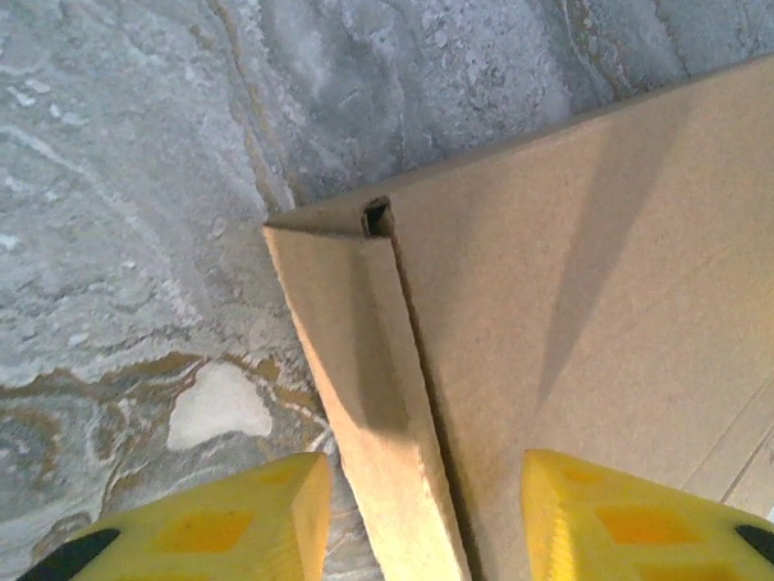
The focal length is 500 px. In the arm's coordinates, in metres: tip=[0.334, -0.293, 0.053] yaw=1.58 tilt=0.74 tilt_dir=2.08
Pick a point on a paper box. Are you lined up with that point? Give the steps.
Paper box: pixel (578, 288)
Going straight down, the gripper lands at: (422, 478)
Gap right in the image ≈ 0.038 m
Gap up in the image ≈ 0.033 m
Image right, in the arm's axes = (cos(yaw), sin(yaw)) = (cos(1.58), sin(1.58)) = (-0.009, 1.000)
Image up, in the arm's axes = (-sin(yaw), cos(yaw)) = (-1.000, -0.009)
Move = gap right * image right + gap up * image up = 0.038 * (-0.009, 1.000) + 0.033 * (-1.000, -0.009) = (-0.033, 0.038) m
New position = tip + move = (0.334, -0.293) + (-0.033, 0.038) = (0.301, -0.255) m
Distance to move = sqrt((-0.033)^2 + 0.038^2) = 0.050 m
Lined up (within 0.02 m)? 0.050 >= 0.02, so no
